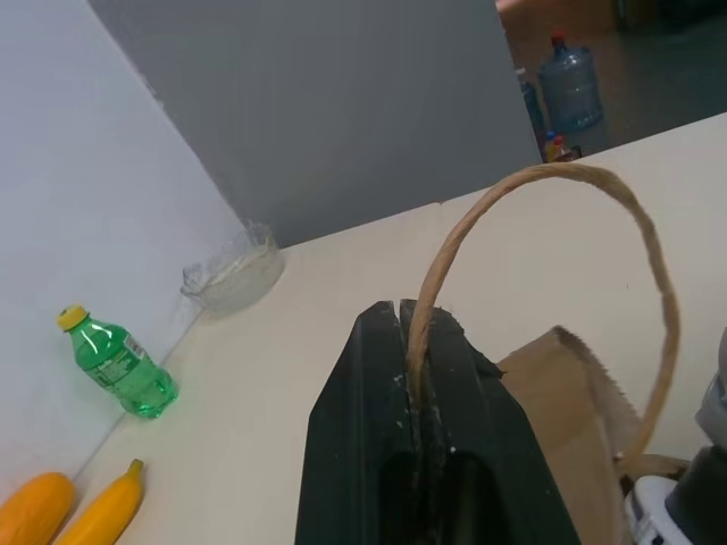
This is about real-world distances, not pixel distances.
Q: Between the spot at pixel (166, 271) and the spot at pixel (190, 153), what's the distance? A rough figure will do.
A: Straight line: 0.23m.
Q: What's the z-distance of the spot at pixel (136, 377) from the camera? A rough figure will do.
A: The depth is 0.52m.
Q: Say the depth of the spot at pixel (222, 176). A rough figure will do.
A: It's 0.80m away.
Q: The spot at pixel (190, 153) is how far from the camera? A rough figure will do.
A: Around 0.78m.
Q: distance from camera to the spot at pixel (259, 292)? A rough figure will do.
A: That's 0.67m.
